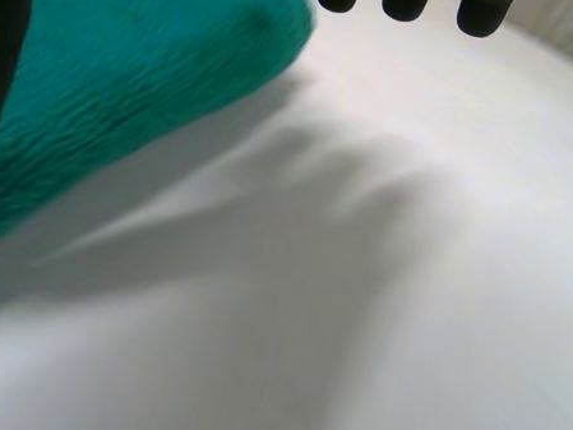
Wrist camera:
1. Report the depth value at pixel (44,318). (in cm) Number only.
12.8
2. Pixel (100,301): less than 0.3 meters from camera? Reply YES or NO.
YES.
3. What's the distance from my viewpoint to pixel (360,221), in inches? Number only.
7.8
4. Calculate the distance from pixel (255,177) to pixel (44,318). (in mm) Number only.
96
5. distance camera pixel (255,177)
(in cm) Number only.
19.7
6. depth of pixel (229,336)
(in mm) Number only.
140
